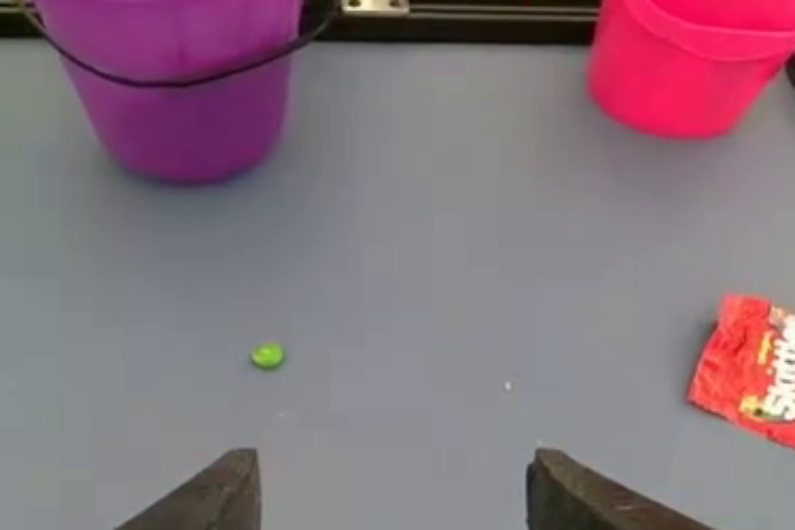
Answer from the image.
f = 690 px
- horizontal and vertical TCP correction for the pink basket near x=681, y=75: right 0.20 m, up 0.07 m
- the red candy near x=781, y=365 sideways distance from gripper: right 0.21 m
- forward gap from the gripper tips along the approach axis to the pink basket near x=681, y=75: 0.36 m
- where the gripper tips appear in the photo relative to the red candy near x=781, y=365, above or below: below
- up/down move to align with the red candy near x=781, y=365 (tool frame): down 0.07 m
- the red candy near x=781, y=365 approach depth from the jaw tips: 0.22 m
